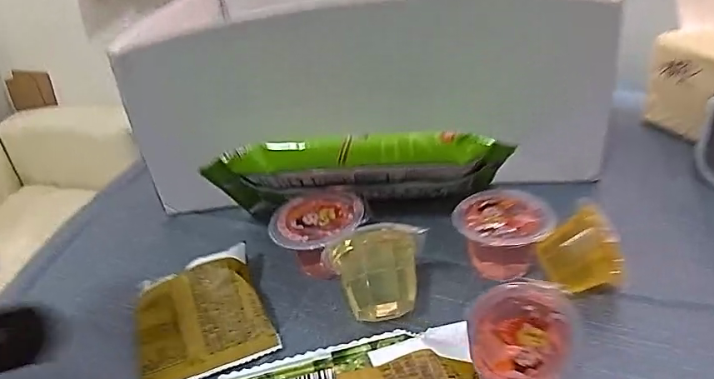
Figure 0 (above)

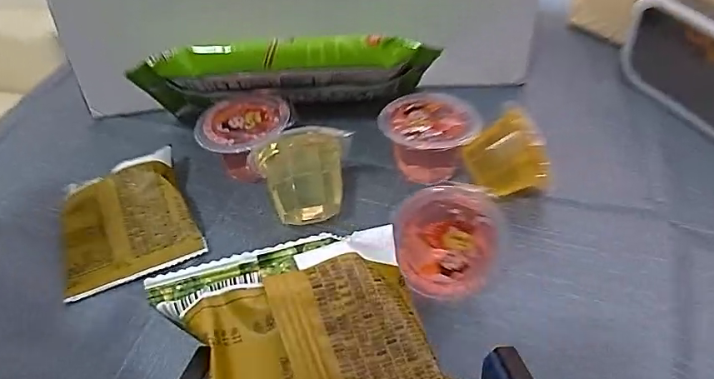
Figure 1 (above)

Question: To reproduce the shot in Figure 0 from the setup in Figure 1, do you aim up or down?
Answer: Up

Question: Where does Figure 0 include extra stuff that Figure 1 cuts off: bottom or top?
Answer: Top

